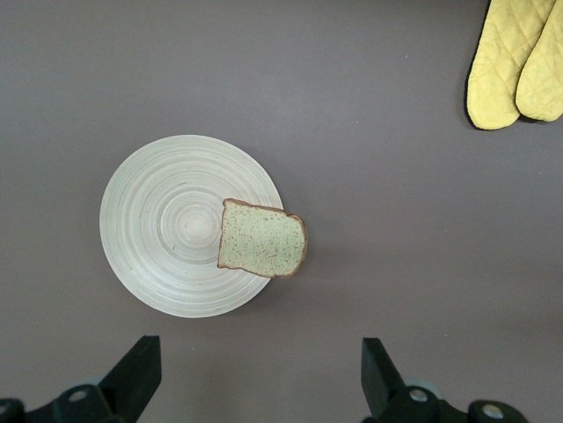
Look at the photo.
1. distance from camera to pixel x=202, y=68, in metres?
0.55 m.
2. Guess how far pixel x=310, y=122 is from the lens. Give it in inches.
22 in.
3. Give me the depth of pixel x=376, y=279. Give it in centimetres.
60 cm.
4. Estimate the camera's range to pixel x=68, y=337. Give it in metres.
0.61 m.
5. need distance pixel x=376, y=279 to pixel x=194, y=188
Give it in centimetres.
35 cm.
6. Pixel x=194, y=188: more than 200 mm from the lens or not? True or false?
True.
